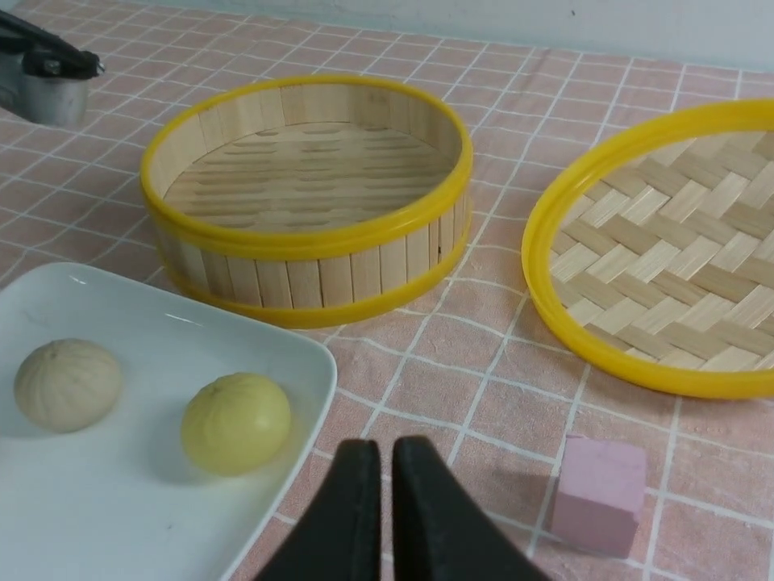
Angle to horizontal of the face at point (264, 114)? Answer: About 90 degrees.
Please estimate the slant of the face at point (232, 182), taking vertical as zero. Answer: About 86 degrees.
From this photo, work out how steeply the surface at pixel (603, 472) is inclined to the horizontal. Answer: About 2 degrees.
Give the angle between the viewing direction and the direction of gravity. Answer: About 50 degrees.
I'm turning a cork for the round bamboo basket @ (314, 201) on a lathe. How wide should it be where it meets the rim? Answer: About 0.209 metres.
